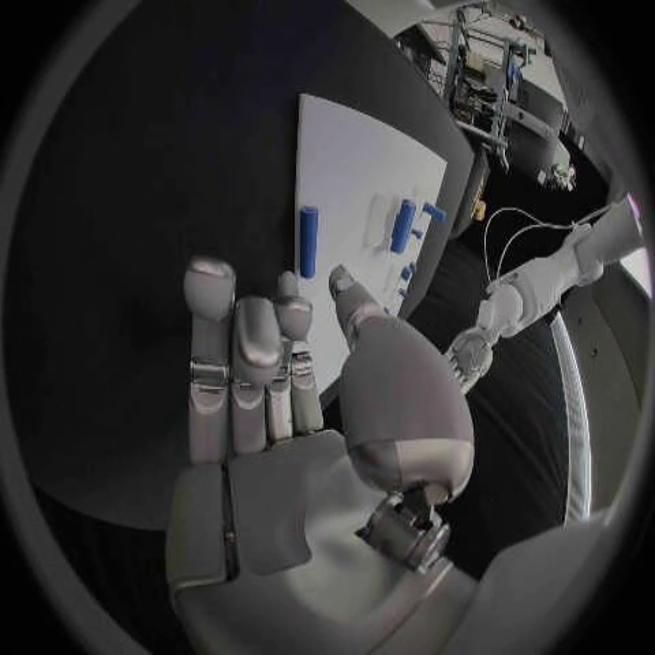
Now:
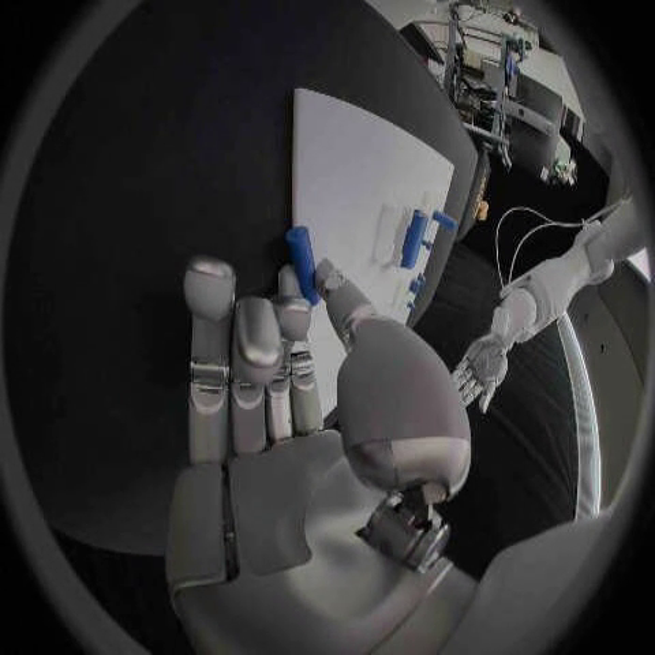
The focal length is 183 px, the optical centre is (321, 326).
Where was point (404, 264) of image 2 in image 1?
[394, 248]
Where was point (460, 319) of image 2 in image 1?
[452, 314]
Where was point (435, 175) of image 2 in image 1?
[428, 170]
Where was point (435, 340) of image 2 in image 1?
[427, 332]
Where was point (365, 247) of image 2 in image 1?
[358, 231]
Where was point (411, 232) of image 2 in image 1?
[400, 219]
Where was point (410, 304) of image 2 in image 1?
[402, 293]
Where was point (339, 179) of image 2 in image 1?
[337, 170]
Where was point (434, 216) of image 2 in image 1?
[425, 207]
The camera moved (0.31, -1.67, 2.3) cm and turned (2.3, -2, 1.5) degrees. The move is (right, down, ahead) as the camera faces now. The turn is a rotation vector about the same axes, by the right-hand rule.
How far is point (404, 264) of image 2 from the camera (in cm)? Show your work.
Same point in image 1: (394, 248)
Lens distortion: too large to triangulate
Depth by eye ~ 21.8 cm
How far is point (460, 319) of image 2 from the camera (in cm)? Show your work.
Same point in image 1: (452, 314)
Lens distortion: too large to triangulate
Depth by eye ~ 127.9 cm
